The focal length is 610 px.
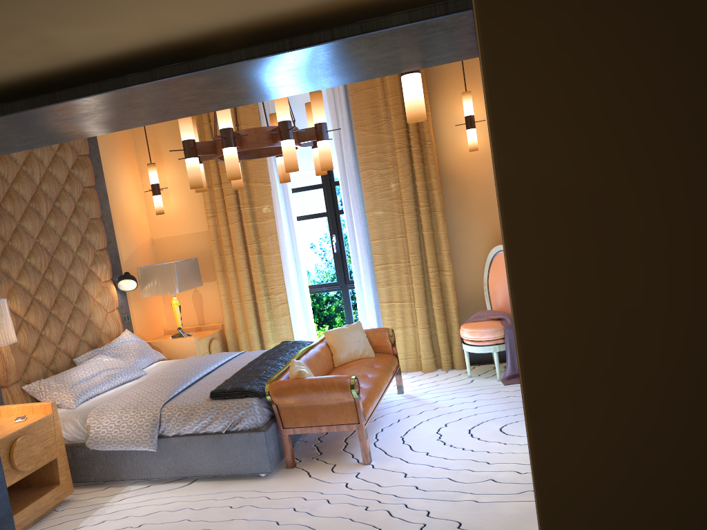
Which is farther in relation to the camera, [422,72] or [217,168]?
[217,168]

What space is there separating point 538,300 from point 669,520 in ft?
1.60

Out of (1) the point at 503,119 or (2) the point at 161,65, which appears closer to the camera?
(1) the point at 503,119

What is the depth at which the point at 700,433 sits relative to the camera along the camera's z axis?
3.72 ft

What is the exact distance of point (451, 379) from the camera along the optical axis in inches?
220

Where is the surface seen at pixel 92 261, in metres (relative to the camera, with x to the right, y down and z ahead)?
(-2.37, -0.15, 5.58)

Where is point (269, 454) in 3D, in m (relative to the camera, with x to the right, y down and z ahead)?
(-0.54, 1.14, 3.96)

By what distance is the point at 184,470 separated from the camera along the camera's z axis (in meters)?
4.10

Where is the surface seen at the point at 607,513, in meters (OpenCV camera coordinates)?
(0.49, 0.46, 1.19)

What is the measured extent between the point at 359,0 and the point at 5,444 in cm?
335

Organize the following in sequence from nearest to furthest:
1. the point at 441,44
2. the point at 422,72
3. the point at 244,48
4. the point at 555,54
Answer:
the point at 555,54 → the point at 244,48 → the point at 441,44 → the point at 422,72

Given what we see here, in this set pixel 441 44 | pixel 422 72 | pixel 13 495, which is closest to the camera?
pixel 441 44

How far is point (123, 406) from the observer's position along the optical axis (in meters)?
4.24

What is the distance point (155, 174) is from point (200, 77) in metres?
4.71

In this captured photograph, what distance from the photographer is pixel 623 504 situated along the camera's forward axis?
118cm

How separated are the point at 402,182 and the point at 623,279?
186 inches

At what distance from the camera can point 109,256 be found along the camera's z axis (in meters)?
5.81

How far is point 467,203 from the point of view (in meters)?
5.87

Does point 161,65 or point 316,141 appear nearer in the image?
point 161,65

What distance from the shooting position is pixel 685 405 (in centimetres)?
113

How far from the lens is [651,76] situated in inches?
42.3

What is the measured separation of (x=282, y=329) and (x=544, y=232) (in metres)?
5.33

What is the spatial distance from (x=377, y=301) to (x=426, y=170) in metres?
1.37
